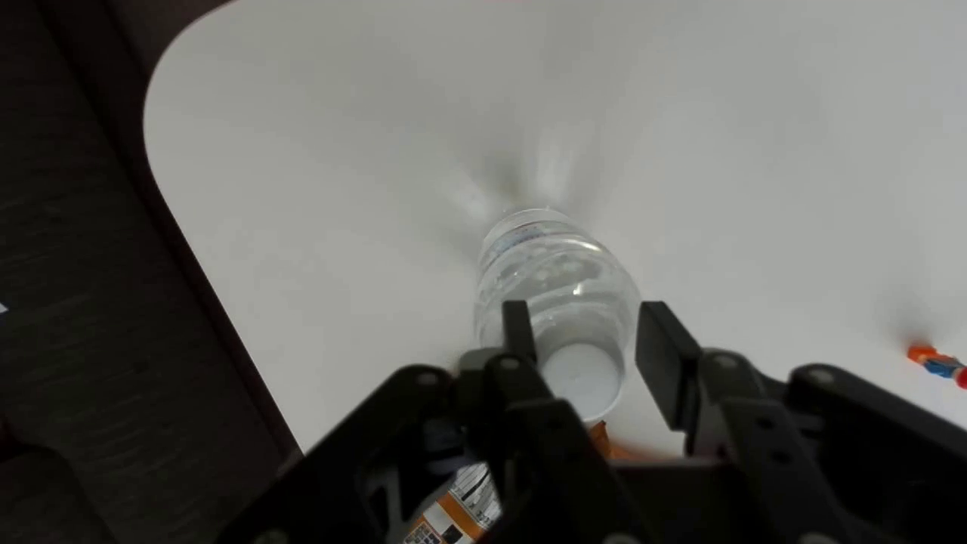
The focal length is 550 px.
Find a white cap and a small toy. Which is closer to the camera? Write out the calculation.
White cap: at (582, 371), depth ≈ 15.3 cm
Small toy: at (941, 365), depth ≈ 33.4 cm
Depths: 15.3 < 33.4
Answer: white cap
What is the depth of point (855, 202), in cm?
33.0
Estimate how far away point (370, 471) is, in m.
0.091
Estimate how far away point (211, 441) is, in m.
0.782
